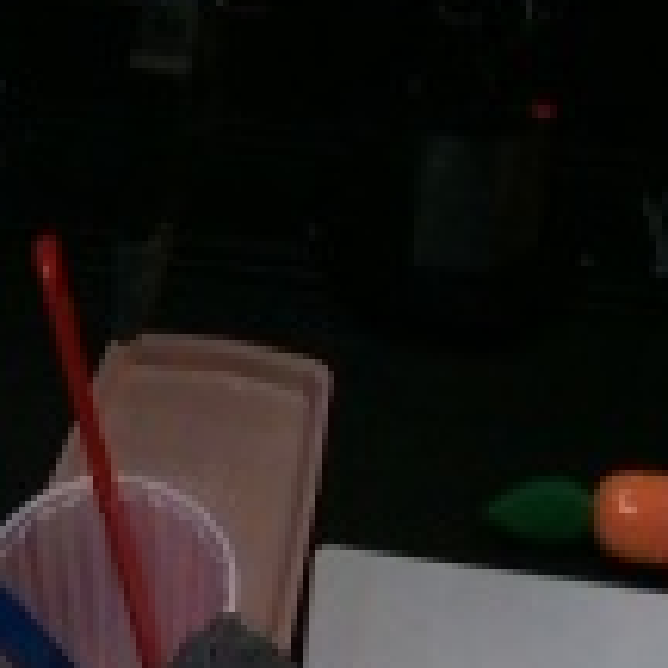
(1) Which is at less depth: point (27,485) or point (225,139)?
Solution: point (27,485)
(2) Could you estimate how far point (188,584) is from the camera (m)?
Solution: 0.35 m
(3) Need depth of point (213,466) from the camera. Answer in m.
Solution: 0.54 m
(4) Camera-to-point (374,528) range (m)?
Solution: 0.52 m
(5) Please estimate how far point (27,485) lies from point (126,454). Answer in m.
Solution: 0.06 m
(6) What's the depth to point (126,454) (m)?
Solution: 0.55 m
